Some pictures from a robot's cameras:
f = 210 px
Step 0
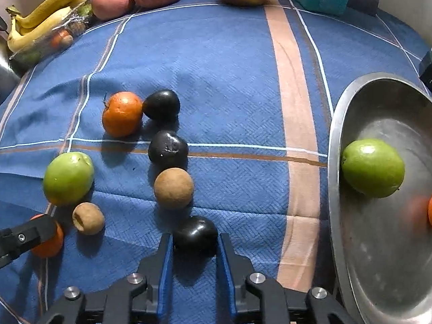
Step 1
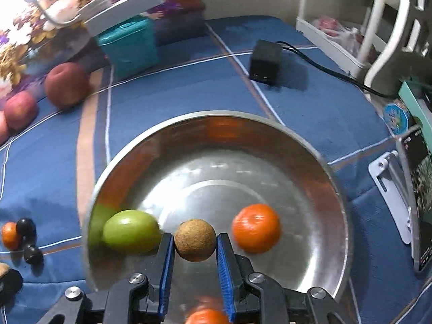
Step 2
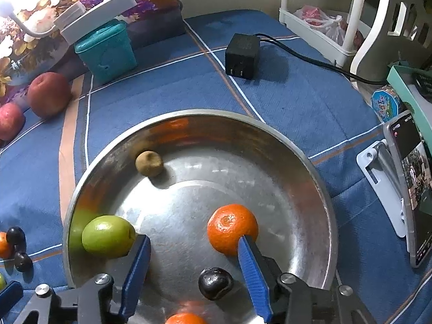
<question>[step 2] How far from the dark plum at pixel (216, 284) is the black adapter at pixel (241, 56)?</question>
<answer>About 24.9 centimeters</answer>
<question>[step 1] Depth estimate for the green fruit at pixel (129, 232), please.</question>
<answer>About 16.0 centimeters</answer>
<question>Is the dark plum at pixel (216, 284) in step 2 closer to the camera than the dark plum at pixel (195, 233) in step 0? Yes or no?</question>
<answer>No</answer>
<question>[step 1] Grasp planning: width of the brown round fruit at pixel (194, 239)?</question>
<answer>About 2.4 centimeters</answer>
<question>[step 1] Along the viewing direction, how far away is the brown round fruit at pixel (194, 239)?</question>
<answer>About 11.0 centimeters</answer>
